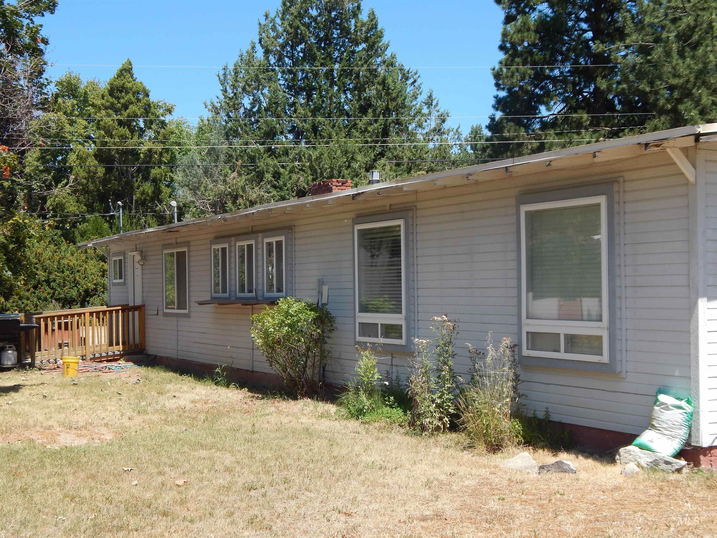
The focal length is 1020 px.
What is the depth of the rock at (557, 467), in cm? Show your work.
Edge pixels: (538, 467), (575, 467)
Physical size ≈ 30.4 cm
Size in pixels = 575 - 538 = 37 px
Depth = focal length × physical size / size in pixels = 1020 × 30.4 / 37 = 838.1 cm
